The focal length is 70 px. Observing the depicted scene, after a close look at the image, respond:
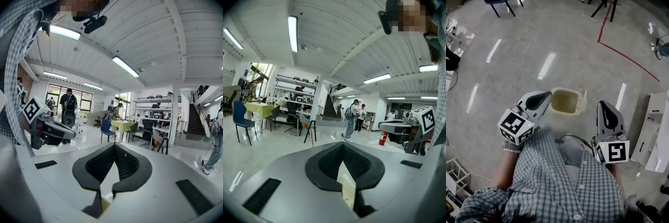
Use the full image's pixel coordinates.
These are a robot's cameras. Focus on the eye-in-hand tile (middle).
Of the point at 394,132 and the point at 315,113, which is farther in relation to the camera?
the point at 315,113

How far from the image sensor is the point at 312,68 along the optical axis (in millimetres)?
2924

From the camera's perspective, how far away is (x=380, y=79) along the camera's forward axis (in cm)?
196.0

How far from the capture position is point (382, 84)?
3.017 meters

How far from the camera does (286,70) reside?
516.1 centimetres

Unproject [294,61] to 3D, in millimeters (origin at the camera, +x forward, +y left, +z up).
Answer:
(2320, 1810, 2223)

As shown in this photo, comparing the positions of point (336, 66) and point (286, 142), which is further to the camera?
point (336, 66)

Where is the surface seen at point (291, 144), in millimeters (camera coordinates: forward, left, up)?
(1383, 1056, -794)

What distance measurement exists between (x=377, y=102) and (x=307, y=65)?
4700 millimetres

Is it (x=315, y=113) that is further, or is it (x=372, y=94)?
(x=372, y=94)

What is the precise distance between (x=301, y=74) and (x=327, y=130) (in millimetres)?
5767

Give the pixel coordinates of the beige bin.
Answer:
[347,188]

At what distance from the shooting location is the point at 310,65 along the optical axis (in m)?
2.742

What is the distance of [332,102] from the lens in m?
6.983

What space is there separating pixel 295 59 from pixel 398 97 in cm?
589.8

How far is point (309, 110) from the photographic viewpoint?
331.9cm

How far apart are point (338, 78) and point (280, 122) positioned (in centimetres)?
366.1

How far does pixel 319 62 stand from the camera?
8.011 ft
